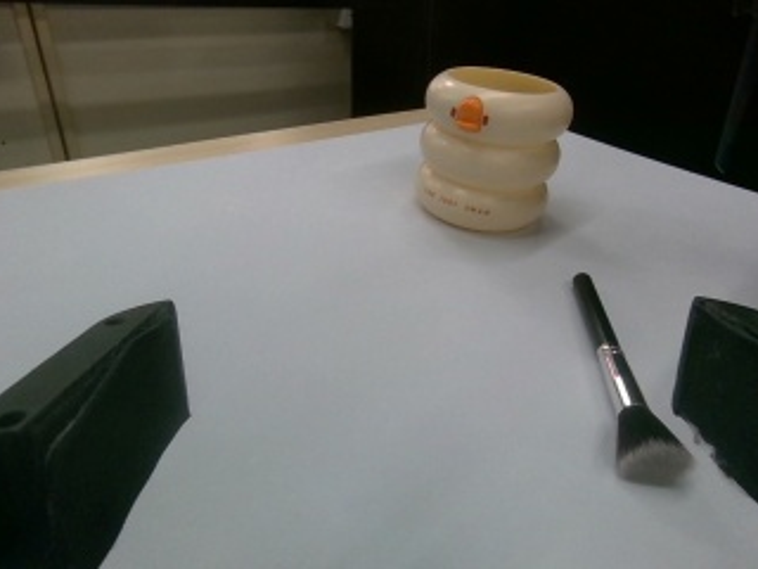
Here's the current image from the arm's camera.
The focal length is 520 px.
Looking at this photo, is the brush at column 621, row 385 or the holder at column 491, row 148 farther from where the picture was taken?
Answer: The holder.
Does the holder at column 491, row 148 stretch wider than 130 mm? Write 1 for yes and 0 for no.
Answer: 0
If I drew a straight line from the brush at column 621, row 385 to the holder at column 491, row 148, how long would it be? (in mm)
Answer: 176 mm.
